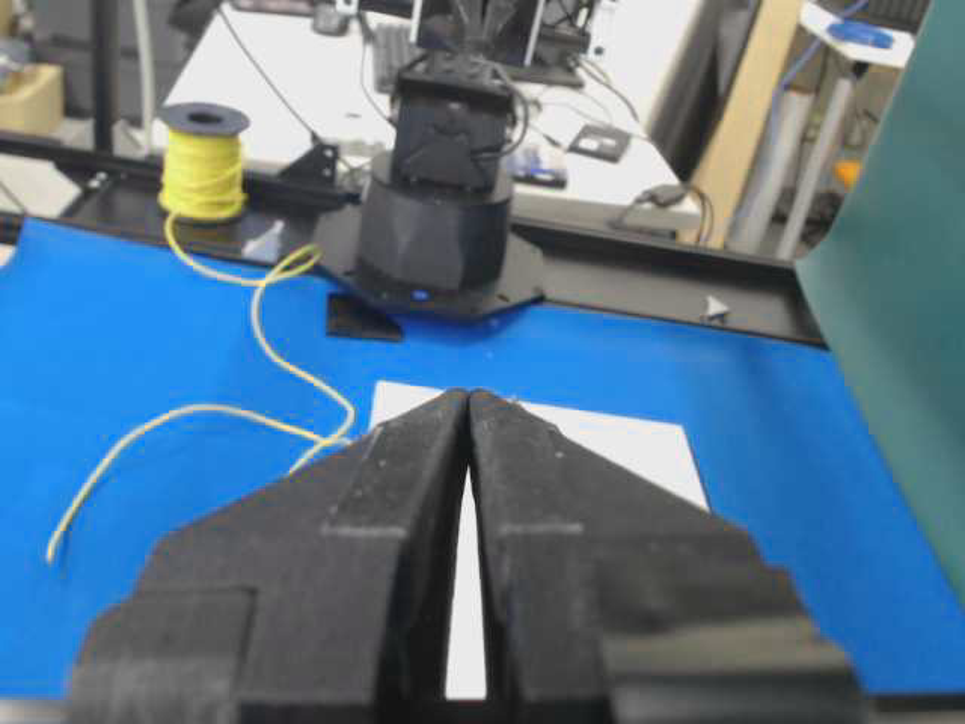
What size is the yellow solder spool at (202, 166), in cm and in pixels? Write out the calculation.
Real size ≈ 10.4 cm
Edges: (202, 223), (204, 103)
Size in pixels = √((204 − 202)² + (223 − 103)²) = 120 px
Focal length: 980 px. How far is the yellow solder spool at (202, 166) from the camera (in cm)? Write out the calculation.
Depth = focal length × real size ÷ size in pixels = 980 × 10.4 ÷ 120 = 84.9 cm
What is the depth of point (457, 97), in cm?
63.3
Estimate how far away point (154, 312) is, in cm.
70.2
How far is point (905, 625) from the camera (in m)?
0.52
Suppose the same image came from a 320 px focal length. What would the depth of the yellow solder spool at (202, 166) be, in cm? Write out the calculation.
Depth = focal length × real size ÷ size in pixels = 320 × 10.4 ÷ 120 = 27.7 cm
